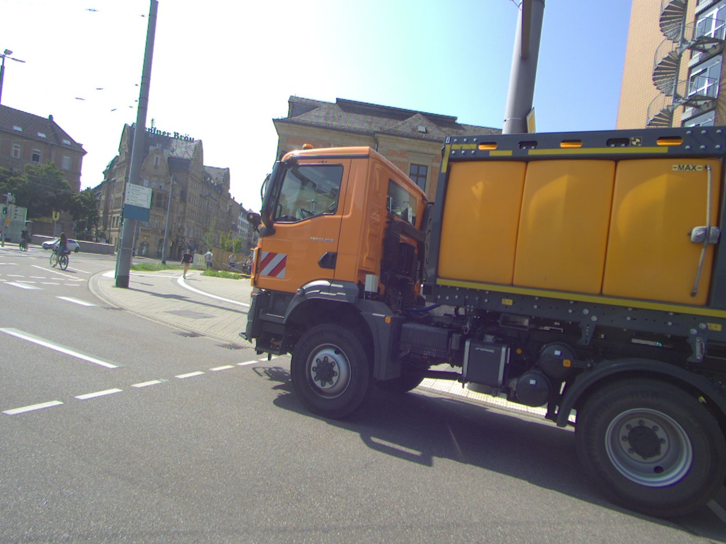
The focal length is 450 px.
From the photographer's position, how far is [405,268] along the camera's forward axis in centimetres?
540

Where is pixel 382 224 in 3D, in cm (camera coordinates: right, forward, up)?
(22, 514, 53)

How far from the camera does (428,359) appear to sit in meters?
4.67

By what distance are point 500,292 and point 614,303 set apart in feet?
3.04

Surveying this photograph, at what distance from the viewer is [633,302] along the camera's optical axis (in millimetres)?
3732

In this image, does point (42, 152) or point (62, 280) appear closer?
point (62, 280)

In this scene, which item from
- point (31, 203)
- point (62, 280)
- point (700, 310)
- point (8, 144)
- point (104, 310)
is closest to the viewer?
point (700, 310)

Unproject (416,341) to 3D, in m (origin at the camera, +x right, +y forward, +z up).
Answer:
(0.55, 4.63, -0.69)

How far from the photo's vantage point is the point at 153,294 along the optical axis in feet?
51.7

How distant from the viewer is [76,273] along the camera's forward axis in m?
20.6

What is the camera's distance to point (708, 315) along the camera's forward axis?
11.5 feet

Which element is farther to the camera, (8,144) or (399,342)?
(8,144)

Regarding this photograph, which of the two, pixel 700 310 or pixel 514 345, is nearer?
pixel 700 310

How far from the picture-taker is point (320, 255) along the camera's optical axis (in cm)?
518

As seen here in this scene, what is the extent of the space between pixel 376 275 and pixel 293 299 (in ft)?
3.43

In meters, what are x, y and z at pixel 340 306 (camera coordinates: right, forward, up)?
(-0.28, 5.46, -0.40)

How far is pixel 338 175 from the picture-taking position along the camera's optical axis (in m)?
5.28

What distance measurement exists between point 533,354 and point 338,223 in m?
2.48

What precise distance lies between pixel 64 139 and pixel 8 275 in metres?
72.6

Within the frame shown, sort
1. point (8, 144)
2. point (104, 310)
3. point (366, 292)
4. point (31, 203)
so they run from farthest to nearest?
point (8, 144) > point (31, 203) > point (104, 310) > point (366, 292)

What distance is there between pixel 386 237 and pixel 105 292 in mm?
13049

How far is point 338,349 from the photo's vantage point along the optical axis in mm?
4977

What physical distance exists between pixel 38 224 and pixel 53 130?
15.5m
